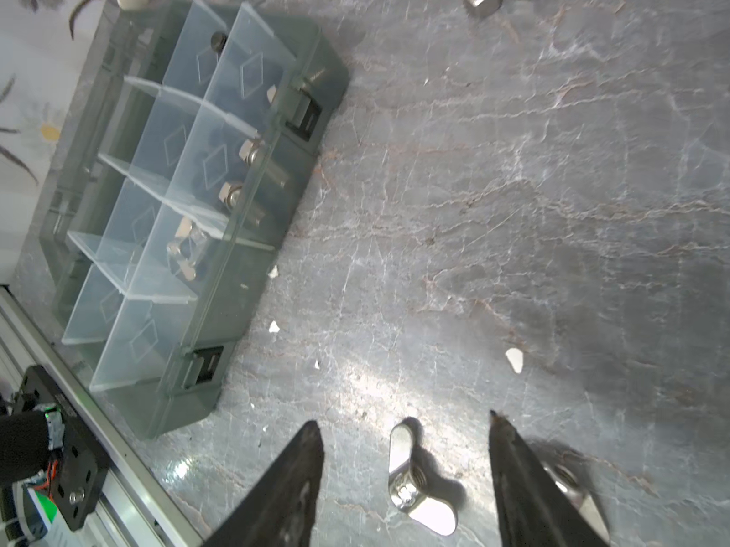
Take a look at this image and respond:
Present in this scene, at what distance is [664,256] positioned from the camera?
0.438 ft

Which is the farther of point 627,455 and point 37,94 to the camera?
point 37,94

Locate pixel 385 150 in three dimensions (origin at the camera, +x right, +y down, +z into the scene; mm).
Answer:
(16, -84, 221)

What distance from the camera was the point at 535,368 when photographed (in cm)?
15.8

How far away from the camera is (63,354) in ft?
1.400

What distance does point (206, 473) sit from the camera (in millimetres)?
278

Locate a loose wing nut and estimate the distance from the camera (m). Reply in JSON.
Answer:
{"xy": [416, 492], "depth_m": 0.171}

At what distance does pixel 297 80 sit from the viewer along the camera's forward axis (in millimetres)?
211

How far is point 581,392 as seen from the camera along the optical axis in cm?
14.7

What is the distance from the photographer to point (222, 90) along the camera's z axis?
0.238 metres

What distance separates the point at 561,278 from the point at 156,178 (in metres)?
0.322

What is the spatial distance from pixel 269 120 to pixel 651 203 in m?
0.229

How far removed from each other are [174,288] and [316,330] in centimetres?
12.9

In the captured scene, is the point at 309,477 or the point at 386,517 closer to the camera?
the point at 309,477

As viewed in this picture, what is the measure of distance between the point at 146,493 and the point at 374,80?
0.385m

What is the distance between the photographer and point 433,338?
7.44 inches

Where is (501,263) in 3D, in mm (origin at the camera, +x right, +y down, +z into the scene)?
(80, -6, 172)

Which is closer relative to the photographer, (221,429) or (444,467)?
(444,467)
